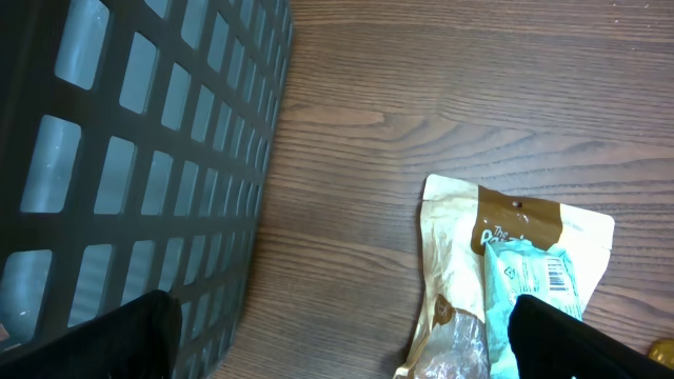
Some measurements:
Camera view: the teal packet left or right of the gripper? Right.
